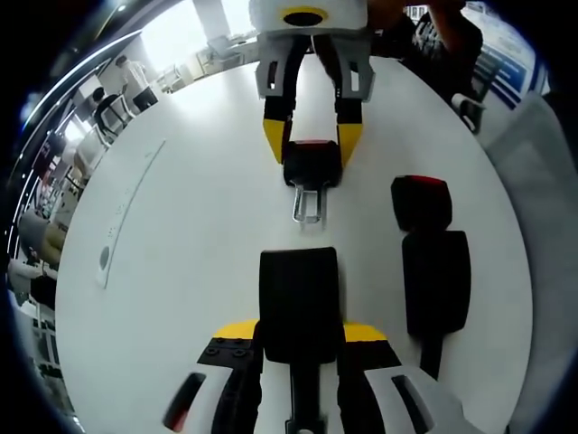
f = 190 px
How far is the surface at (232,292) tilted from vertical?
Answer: 90°.
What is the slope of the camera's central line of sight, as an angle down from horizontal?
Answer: 59°.
